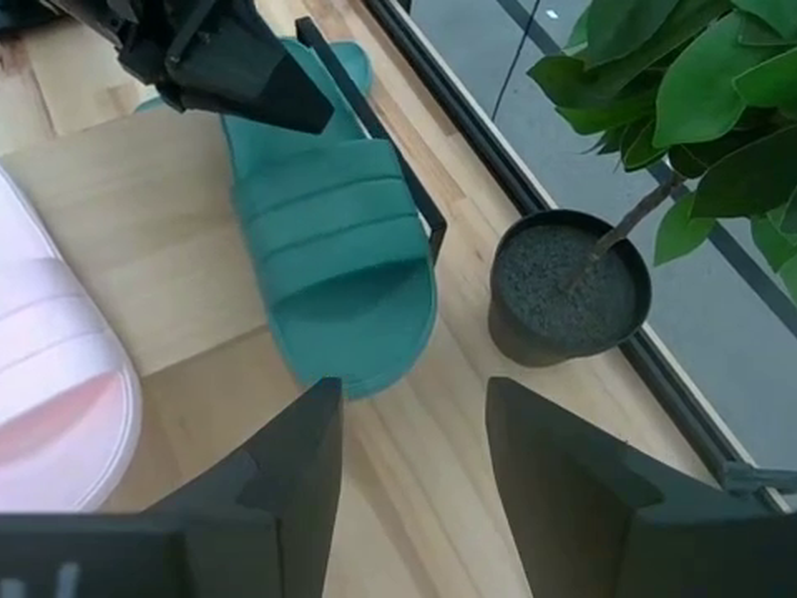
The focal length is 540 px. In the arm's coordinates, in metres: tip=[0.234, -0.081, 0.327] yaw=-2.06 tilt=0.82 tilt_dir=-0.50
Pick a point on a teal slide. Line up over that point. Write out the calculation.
Teal slide: pixel (321, 198)
Where the gripper would land: (380, 525)
Offset right in the picture ≈ -0.036 m
Offset up in the picture ≈ 0.151 m
Picture right, in the arm's axes = (cos(yaw), sin(yaw)) = (cos(-2.06), sin(-2.06)) = (-0.470, -0.883)
Picture up, in the arm's axes = (-sin(yaw), cos(yaw)) = (0.883, -0.470)
Move = offset right × picture right + offset up × picture up = -0.036 × (-0.470, -0.883) + 0.151 × (0.883, -0.470) = (0.150, -0.039) m
Goal = tip + move = (0.234, -0.081) + (0.150, -0.039) = (0.384, -0.120) m
Distance to move = √(0.150² + (-0.039)²) = 0.155 m
Lined up already (within 0.02 m)? 0.155 ≥ 0.02, so no
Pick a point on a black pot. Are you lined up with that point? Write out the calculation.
Black pot: pixel (538, 343)
Where the gripper would land: (380, 525)
Offset right in the picture ≈ 0.118 m
Offset up in the picture ≈ 0.122 m
Picture right, in the arm's axes = (cos(yaw), sin(yaw)) = (cos(-2.06), sin(-2.06)) = (-0.470, -0.883)
Picture up, in the arm's axes = (-sin(yaw), cos(yaw)) = (0.883, -0.470)
Move = offset right × picture right + offset up × picture up = 0.118 × (-0.470, -0.883) + 0.122 × (0.883, -0.470) = (0.052, -0.162) m
Goal = tip + move = (0.234, -0.081) + (0.052, -0.162) = (0.286, -0.243) m
Distance to move = √(0.052² + (-0.162)²) = 0.170 m
Lined up (within 0.02 m)? 0.170 ≥ 0.02, so no
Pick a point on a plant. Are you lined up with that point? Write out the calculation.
Plant: pixel (743, 88)
Where the gripper would land: (380, 525)
Offset right in the picture ≈ 0.084 m
Offset up in the picture ≈ 0.078 m
Picture right, in the arm's axes = (cos(yaw), sin(yaw)) = (cos(-2.06), sin(-2.06)) = (-0.470, -0.883)
Picture up, in the arm's axes = (-sin(yaw), cos(yaw)) = (0.883, -0.470)
Move = offset right × picture right + offset up × picture up = 0.084 × (-0.470, -0.883) + 0.078 × (0.883, -0.470) = (0.029, -0.111) m
Goal = tip + move = (0.234, -0.081) + (0.029, -0.111) = (0.263, -0.192) m
Distance to move = √(0.029² + (-0.111)²) = 0.115 m
Lined up (within 0.02 m)? 0.115 ≥ 0.02, so no
